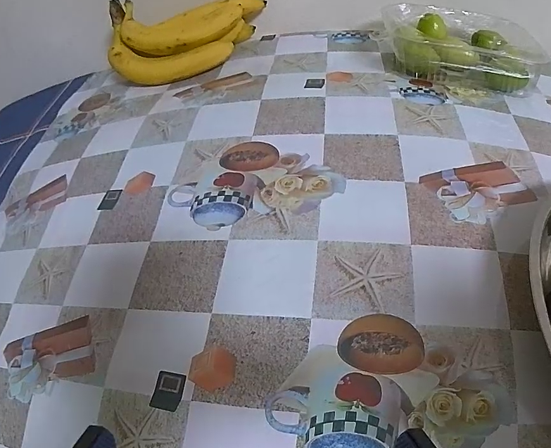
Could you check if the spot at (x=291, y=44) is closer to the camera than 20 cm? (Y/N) N
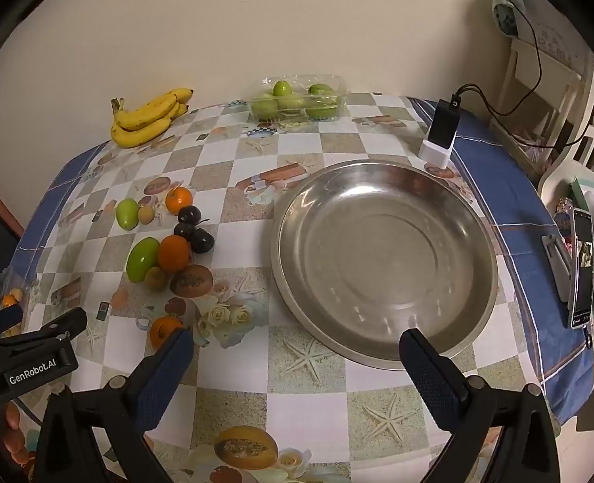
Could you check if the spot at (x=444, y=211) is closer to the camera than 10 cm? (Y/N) N
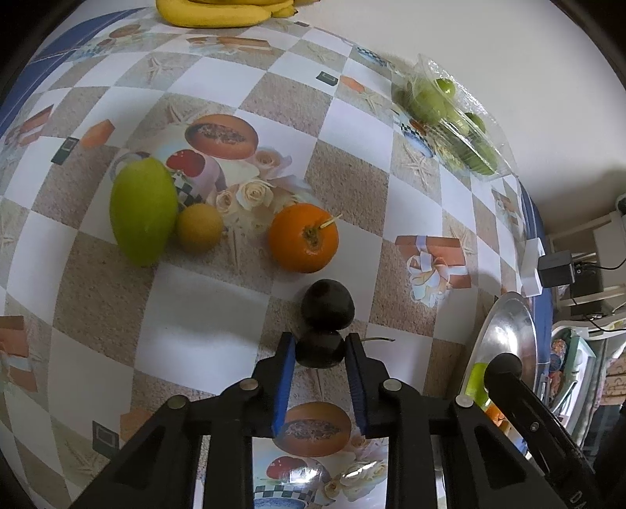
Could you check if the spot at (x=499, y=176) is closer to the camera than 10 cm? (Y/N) N
